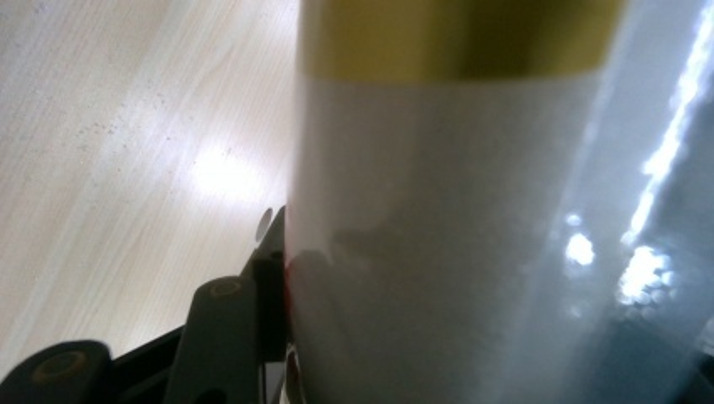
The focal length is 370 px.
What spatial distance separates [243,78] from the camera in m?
0.299

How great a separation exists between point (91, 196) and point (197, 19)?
117 millimetres

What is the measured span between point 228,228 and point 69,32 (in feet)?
0.851

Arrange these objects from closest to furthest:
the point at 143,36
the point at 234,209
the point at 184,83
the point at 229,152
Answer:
the point at 143,36 → the point at 184,83 → the point at 229,152 → the point at 234,209

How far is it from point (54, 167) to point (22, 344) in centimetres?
8.8

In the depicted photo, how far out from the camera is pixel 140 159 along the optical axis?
208mm

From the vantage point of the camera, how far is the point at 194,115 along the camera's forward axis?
248 mm

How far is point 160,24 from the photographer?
0.188 metres

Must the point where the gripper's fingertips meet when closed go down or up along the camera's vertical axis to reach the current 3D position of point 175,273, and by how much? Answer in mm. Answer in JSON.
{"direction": "down", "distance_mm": 53}

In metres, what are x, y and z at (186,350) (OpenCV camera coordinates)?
(-0.026, 0.023, 0.056)

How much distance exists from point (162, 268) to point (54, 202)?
127mm

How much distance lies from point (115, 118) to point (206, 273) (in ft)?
0.720

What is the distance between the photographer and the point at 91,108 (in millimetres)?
164

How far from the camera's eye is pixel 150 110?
0.203m

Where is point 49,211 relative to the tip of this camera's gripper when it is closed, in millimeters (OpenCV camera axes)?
(-144, -2, 48)

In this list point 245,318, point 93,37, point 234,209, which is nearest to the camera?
point 245,318

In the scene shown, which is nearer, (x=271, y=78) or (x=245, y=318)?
(x=245, y=318)

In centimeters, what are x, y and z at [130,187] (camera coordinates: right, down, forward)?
(-12.9, -0.8, 20.8)

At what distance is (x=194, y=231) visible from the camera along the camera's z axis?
12.13 inches

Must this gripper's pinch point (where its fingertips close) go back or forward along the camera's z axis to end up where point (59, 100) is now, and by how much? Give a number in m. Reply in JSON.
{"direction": "forward", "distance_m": 0.035}

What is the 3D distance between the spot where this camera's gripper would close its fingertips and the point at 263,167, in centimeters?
33.4

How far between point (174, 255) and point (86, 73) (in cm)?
16.6

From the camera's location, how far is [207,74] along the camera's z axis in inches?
9.70

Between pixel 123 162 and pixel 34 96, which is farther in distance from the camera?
pixel 123 162

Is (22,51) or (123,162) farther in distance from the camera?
(123,162)

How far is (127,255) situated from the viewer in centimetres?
22.7

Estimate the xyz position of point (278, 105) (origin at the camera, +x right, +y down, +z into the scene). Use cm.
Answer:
(-8.5, -10.6, 40.1)
